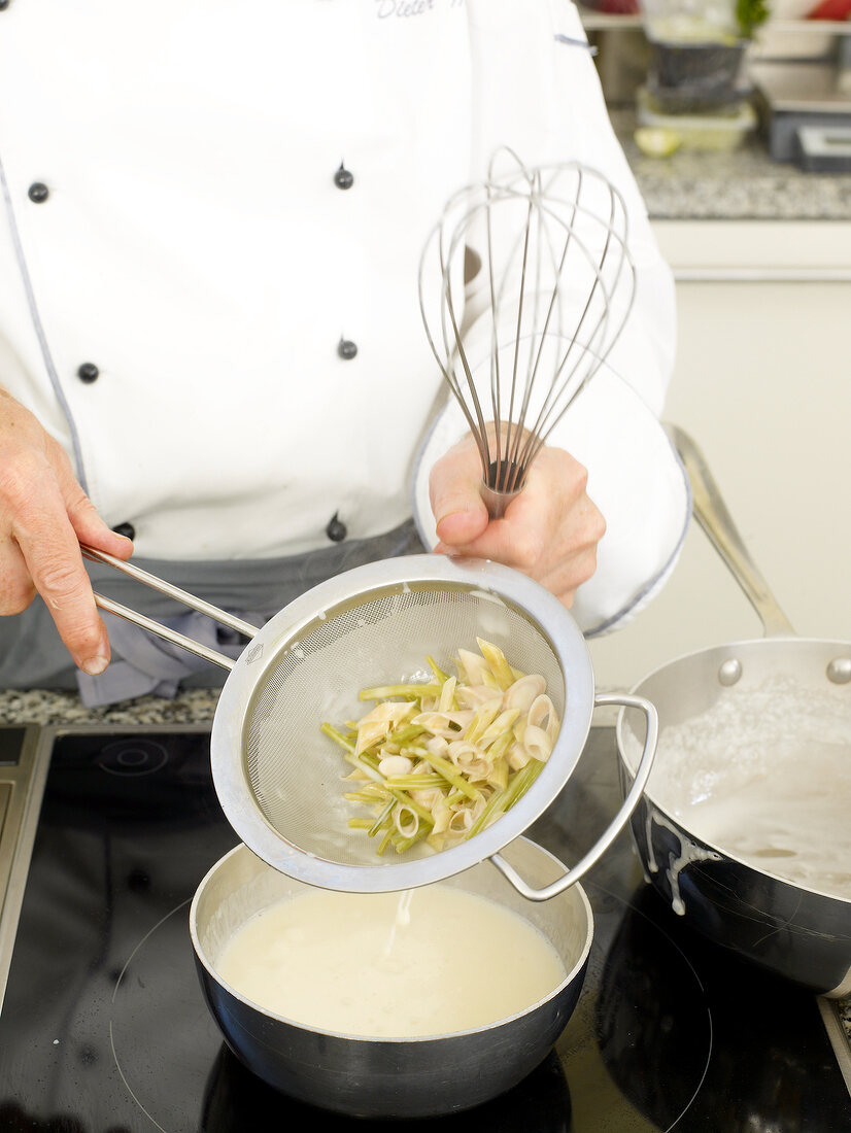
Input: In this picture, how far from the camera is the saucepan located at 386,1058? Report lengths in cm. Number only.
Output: 79.1
